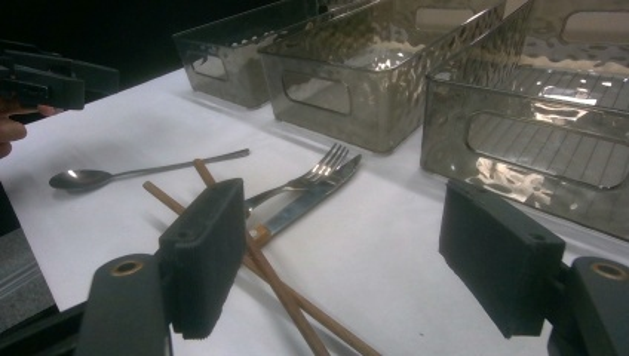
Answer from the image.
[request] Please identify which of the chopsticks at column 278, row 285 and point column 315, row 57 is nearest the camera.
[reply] The chopsticks at column 278, row 285
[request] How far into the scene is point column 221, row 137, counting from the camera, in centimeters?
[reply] 34.9 cm
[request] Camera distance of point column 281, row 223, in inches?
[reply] 8.9 in
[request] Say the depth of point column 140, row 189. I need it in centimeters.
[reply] 29.0 cm
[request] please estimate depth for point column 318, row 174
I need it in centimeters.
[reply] 27.3 cm
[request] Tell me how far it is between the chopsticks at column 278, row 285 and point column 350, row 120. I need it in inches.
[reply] 6.3 in
